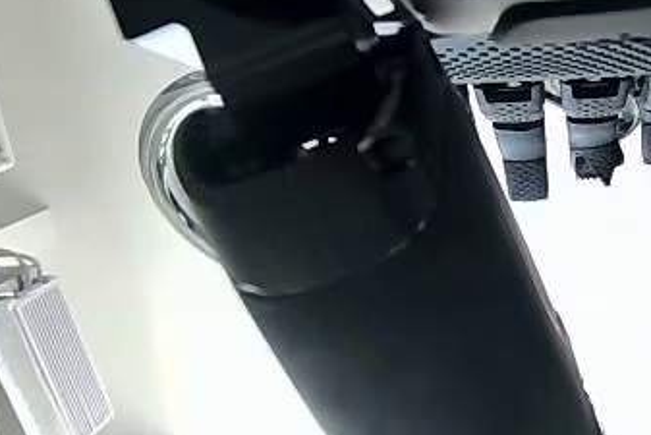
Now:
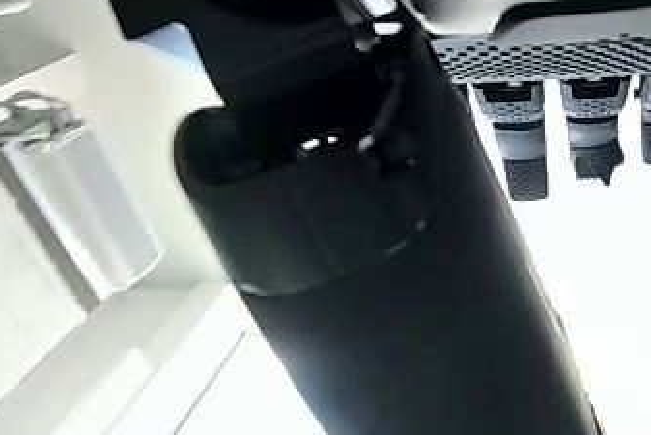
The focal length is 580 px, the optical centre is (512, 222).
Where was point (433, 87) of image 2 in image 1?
on the gripper
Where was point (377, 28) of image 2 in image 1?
on the gripper
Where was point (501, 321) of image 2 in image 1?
on the gripper
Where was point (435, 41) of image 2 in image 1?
on the gripper
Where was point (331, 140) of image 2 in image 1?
on the gripper
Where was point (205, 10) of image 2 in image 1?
on the gripper
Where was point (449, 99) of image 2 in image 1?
on the gripper
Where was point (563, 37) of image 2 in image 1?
on the gripper
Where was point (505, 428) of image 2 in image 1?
on the gripper
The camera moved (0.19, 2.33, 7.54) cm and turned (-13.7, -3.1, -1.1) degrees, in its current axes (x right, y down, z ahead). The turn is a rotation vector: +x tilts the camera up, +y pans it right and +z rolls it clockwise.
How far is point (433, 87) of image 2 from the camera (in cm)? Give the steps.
Match in image 1: it moves with the camera, so can't triangulate
Depth ≈ 5.8 cm
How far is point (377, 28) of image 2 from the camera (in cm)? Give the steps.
Match in image 1: it moves with the camera, so can't triangulate
Depth ≈ 5.4 cm
